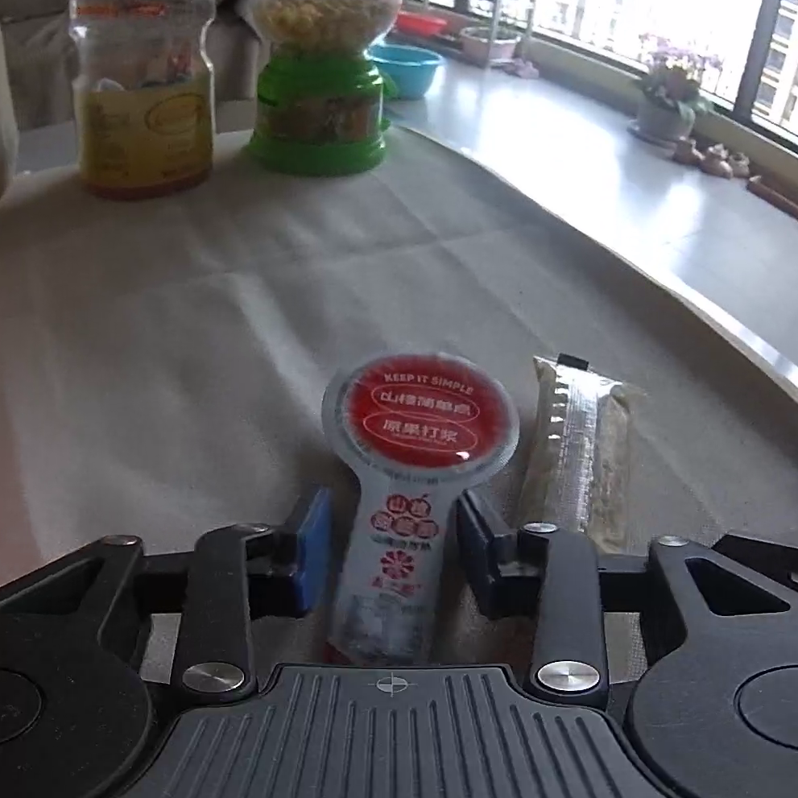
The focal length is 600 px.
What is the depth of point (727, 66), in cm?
216.3
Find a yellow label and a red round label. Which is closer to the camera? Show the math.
Yellow label: at (152, 135), depth ≈ 28.1 cm
Red round label: at (425, 411), depth ≈ 17.6 cm
Depths: 17.6 < 28.1
Closer to the camera: red round label
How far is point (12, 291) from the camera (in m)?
0.224
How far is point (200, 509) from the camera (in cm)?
16.4
